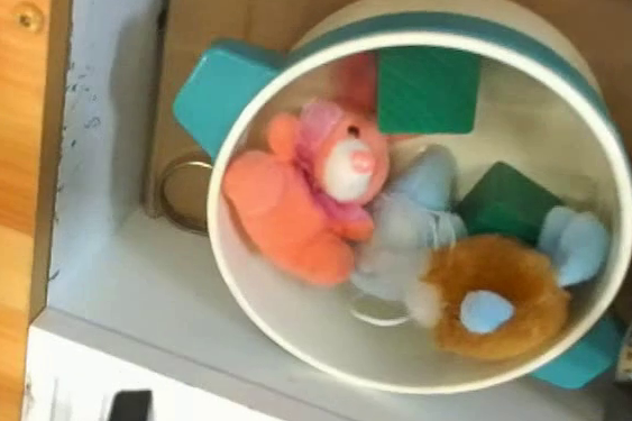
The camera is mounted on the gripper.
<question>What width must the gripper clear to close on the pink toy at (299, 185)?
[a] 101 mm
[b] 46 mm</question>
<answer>b</answer>
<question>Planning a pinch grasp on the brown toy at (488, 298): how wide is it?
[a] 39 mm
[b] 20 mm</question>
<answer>a</answer>
